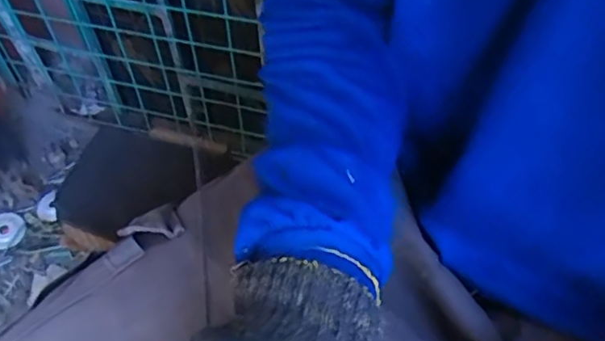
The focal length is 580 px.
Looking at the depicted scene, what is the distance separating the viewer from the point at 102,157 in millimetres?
630

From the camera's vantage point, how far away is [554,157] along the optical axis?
27.1 centimetres

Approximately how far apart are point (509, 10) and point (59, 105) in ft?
2.88

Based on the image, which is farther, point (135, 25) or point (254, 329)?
point (135, 25)

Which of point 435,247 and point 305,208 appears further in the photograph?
point 435,247

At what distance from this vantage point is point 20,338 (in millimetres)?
336

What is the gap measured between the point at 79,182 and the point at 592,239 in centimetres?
50.2

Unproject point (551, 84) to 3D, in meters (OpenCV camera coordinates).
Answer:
(0.104, -0.036, 0.243)

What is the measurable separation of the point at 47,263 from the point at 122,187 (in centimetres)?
32.7

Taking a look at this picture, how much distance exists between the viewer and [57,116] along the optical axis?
0.98 m

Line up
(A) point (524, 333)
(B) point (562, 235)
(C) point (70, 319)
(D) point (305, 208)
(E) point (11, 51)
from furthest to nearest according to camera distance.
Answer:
(E) point (11, 51), (A) point (524, 333), (C) point (70, 319), (B) point (562, 235), (D) point (305, 208)

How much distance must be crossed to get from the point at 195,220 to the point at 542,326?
23.5 cm

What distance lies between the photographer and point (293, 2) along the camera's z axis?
326 mm

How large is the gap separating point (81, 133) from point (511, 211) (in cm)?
86.4

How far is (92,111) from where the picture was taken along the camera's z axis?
1.01 m

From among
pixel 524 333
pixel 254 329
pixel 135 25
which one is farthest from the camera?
pixel 135 25

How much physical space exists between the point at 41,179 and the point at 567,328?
0.85m

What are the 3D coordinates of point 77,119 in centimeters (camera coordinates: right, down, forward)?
(-39.2, -8.9, 99.9)

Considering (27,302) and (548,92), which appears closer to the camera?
(548,92)

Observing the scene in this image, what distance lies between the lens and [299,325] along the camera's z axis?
225mm

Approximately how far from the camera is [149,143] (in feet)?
2.12

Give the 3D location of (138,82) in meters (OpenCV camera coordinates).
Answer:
(-0.257, -0.137, 0.898)

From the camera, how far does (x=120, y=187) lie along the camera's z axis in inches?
24.92
